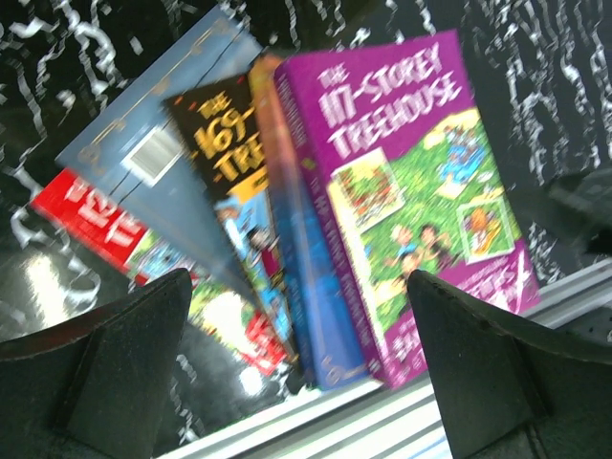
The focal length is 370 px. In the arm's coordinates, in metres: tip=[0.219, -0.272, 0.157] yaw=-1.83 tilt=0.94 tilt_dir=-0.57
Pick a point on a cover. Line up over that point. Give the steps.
Cover: at (400, 171)
Where the gripper would land: (244, 264)
Error right in the picture ≈ 0.084 m
Error up in the picture ≈ 0.058 m
Picture right, in the arm's axes = (cos(yaw), sin(yaw)) = (cos(-1.83), sin(-1.83)) = (-0.256, -0.967)
Picture up, in the arm's axes = (-sin(yaw), cos(yaw)) = (0.967, -0.256)
Move = error right × picture right + error up × picture up = 0.084 × (-0.256, -0.967) + 0.058 × (0.967, -0.256) = (0.035, -0.096) m
Target = tip + move = (0.219, -0.272) + (0.035, -0.096) = (0.254, -0.368) m
Distance to move = √(0.035² + (-0.096)²) = 0.102 m
Lined up before moving (within 0.02 m)? 0.102 ≥ 0.02, so no
